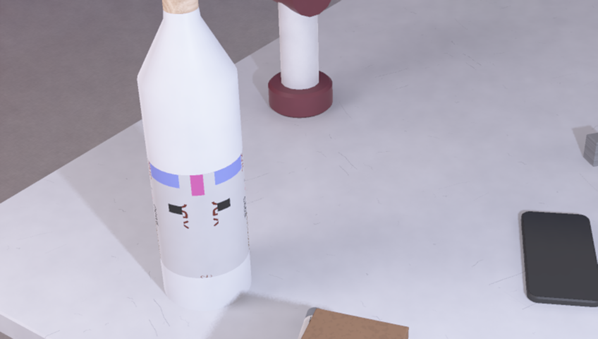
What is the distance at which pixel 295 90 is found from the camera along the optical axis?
4.078 feet

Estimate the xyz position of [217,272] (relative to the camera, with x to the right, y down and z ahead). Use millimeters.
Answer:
(-77, 97, 906)

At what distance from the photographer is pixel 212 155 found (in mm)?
840

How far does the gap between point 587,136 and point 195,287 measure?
513 millimetres

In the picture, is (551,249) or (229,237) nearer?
(229,237)

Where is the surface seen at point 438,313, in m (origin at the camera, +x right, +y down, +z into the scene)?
(0.133, 0.137, 0.914)

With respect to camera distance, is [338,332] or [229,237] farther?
[229,237]

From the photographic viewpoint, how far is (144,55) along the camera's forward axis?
3084mm

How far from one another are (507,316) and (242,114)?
49.6 cm

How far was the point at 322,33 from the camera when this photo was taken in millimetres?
1480

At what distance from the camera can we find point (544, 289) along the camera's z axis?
92.8cm

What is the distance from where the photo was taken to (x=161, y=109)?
0.816 metres

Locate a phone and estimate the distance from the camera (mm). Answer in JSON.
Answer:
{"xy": [559, 259], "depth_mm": 967}

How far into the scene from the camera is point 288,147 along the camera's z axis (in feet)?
3.893

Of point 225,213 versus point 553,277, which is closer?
point 225,213

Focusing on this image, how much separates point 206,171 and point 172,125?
5.4 centimetres

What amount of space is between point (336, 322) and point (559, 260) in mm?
311

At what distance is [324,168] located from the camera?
1.143 meters
